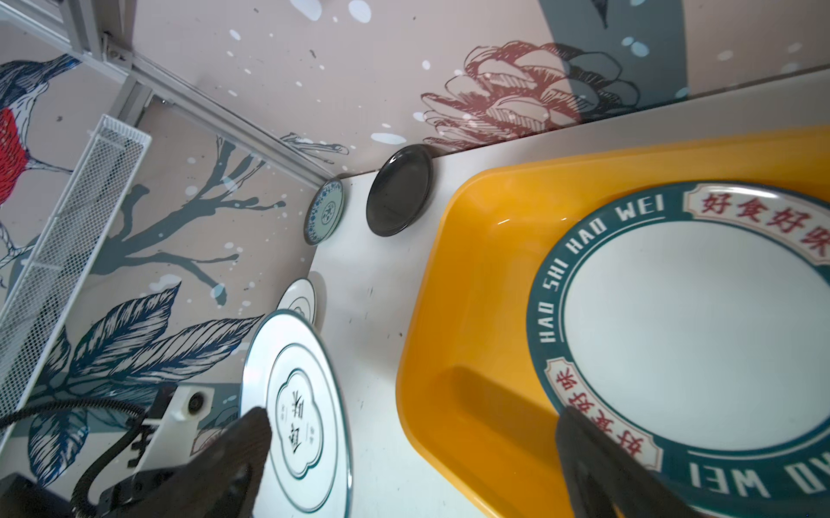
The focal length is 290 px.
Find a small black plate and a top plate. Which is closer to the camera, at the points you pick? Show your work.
Small black plate: pixel (402, 186), depth ≈ 48.1 cm
Top plate: pixel (678, 322), depth ≈ 18.7 cm
Depths: 18.7 < 48.1
Closer: top plate
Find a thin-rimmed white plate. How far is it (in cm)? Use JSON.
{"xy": [289, 383], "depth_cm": 23.6}
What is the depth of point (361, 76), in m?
0.38
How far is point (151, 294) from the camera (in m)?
0.52
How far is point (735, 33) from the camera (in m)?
0.21
